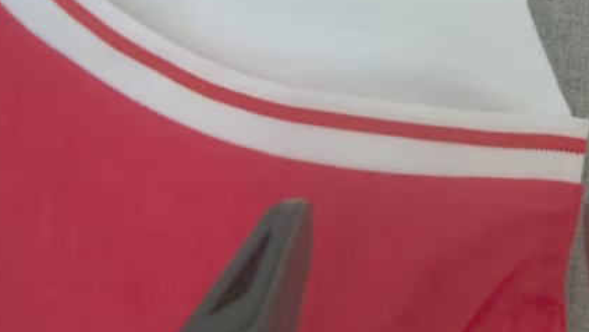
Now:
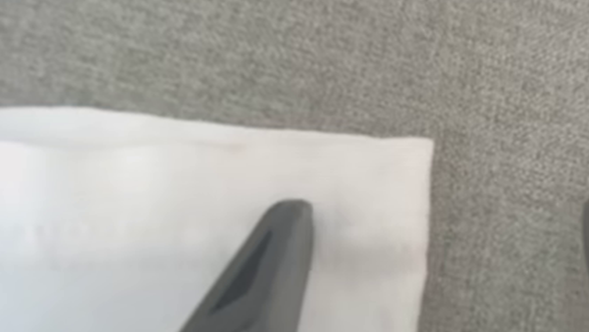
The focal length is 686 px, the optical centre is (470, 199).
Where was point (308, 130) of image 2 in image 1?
out of view
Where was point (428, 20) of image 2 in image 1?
out of view
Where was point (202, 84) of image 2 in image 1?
out of view
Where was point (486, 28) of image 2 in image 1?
out of view
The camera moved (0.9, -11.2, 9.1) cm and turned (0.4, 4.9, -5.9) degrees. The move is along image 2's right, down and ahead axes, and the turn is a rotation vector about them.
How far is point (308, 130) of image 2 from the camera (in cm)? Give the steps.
Same point in image 1: out of view, so can't triangulate
Depth by eye ≈ 10.5 cm
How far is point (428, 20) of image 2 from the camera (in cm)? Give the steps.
Same point in image 1: out of view, so can't triangulate
Depth by eye ≈ 11.5 cm
